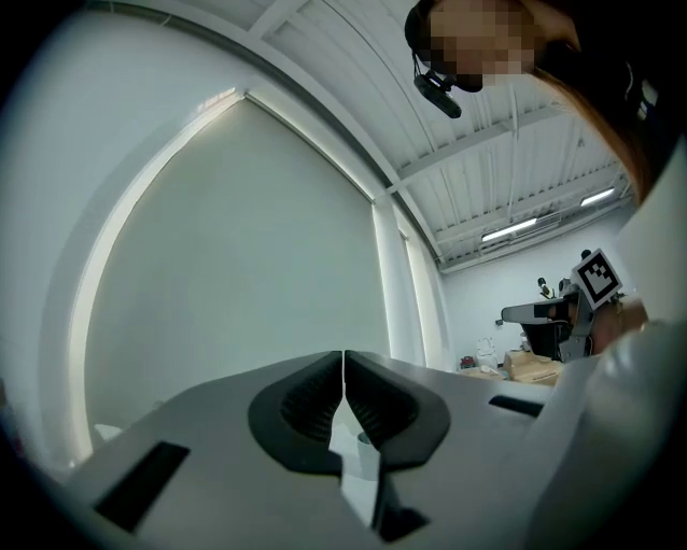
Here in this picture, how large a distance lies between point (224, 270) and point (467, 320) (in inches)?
179.48

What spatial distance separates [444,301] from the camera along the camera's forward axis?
313.6cm

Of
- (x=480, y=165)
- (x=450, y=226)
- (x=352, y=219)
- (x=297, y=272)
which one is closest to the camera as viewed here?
(x=297, y=272)

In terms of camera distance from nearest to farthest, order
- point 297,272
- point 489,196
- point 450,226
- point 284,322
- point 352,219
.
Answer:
point 284,322, point 297,272, point 352,219, point 489,196, point 450,226

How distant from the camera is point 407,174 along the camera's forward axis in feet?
5.398

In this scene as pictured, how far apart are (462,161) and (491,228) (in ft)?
6.232

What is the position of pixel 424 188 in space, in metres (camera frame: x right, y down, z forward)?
(1.152, -1.219, 1.997)

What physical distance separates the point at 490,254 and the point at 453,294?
4.371 ft

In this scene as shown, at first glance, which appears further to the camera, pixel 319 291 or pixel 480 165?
pixel 480 165

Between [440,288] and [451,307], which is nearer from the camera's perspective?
[440,288]

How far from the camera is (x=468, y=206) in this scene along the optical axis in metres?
2.227

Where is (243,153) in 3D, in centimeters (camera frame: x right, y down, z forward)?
(-50.5, -61.1, 62.7)

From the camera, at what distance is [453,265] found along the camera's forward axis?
3.599 meters

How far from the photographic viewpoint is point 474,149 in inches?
46.96

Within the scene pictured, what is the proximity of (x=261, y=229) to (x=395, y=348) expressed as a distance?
124.3 cm

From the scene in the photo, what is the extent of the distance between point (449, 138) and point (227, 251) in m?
2.301

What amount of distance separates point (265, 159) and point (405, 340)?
1550mm

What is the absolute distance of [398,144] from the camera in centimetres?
144.3

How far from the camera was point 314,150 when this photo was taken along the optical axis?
1.166 m

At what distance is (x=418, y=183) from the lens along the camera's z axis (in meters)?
1.917

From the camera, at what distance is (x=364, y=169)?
142.5cm

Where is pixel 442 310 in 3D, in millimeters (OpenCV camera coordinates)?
(1696, 622, 2530)

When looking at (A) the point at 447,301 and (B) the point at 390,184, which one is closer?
(B) the point at 390,184
